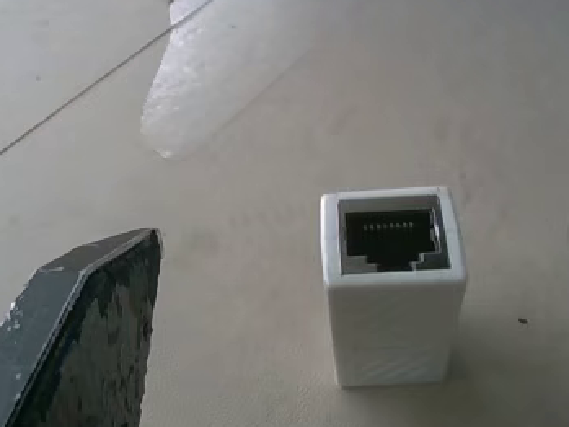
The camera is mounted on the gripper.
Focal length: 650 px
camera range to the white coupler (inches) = 4
